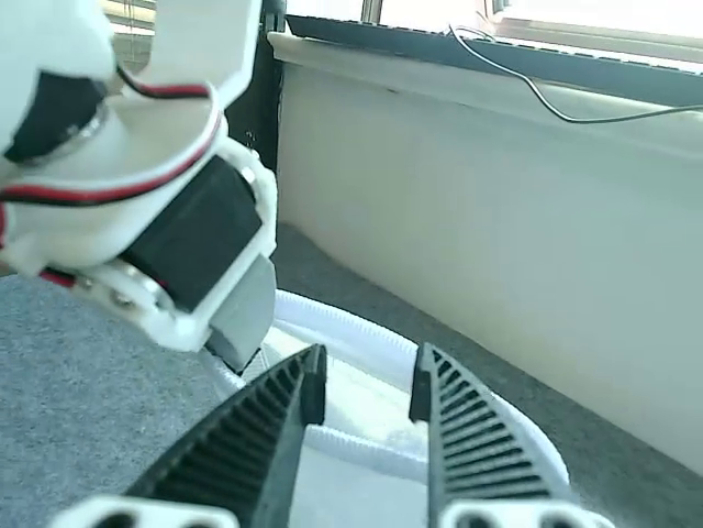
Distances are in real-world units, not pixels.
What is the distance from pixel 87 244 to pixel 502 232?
1.382ft

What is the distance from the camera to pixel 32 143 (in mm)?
85

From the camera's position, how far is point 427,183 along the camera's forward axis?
51.6 cm

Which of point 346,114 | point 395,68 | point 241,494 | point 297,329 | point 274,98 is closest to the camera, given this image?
point 241,494

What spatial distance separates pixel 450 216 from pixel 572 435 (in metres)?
0.232

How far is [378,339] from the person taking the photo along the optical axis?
0.543 ft

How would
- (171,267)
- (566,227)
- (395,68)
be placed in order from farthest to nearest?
(395,68) > (566,227) > (171,267)

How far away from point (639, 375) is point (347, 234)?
36.1 centimetres

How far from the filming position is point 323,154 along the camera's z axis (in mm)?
617

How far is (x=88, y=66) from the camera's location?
8.5cm

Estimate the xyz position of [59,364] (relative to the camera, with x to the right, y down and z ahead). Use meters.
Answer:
(-0.265, 0.087, 0.433)

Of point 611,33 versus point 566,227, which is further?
point 611,33

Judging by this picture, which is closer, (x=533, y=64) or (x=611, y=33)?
(x=533, y=64)

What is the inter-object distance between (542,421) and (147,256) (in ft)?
1.394

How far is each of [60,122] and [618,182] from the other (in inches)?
15.15

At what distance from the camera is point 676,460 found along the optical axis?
16.49 inches

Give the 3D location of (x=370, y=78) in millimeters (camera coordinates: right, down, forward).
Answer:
(6, -186, 497)

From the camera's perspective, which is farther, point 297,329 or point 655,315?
point 655,315

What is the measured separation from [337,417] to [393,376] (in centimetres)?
27.3

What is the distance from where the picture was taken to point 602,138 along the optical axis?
374 millimetres

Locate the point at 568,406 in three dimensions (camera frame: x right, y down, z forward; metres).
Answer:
(0.192, 0.134, 0.469)

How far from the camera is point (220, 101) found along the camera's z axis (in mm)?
117

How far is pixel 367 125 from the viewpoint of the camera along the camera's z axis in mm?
548
